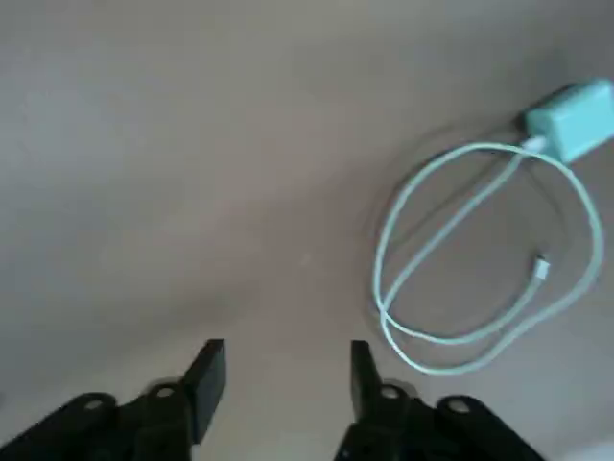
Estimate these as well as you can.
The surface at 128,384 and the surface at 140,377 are 0.012 metres apart.
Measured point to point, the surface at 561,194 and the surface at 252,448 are 0.342 metres apart.
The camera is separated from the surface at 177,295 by 0.274 metres.
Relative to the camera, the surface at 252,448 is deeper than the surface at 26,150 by 0.116 metres.
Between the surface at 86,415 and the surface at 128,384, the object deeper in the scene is the surface at 128,384.
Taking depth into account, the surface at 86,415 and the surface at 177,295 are 0.183 metres apart.
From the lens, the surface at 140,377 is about 0.295 metres away.
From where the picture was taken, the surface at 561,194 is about 0.288 metres away.
